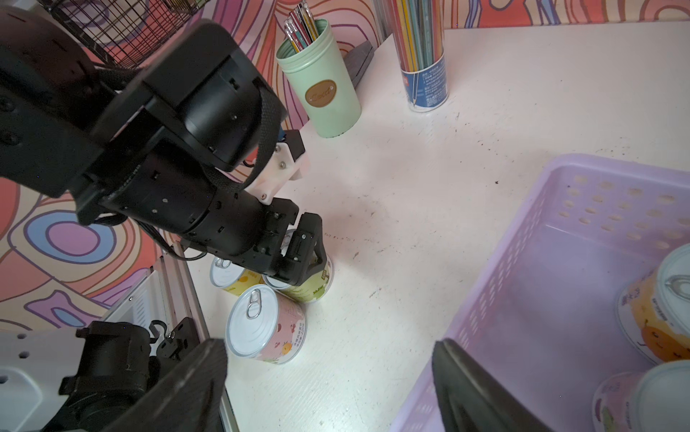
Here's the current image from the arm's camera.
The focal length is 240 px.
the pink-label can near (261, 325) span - 9.5 cm
